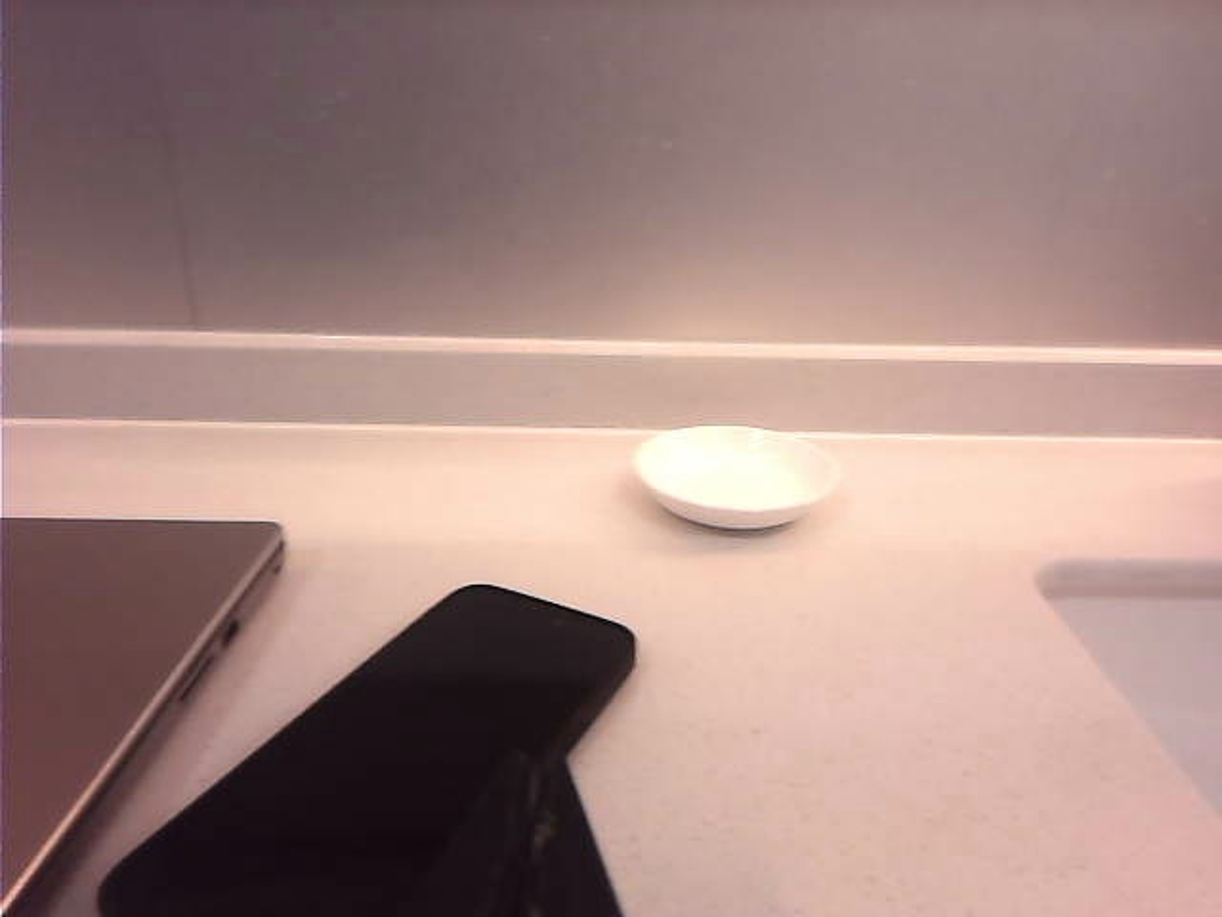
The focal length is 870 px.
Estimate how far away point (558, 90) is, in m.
0.472
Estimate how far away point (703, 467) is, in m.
0.469
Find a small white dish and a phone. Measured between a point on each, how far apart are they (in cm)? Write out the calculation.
Small white dish: pixel (737, 476), depth ≈ 46.6 cm
Phone: pixel (384, 763), depth ≈ 25.9 cm
Gap across the image ≈ 15.5 cm
Depth gap = 46.6 - 25.9 = 20.7 cm
Distance = √(gap across the image² + depth gap²) = √(15.5² + 20.7²) = 25.9 cm
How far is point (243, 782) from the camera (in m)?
0.251
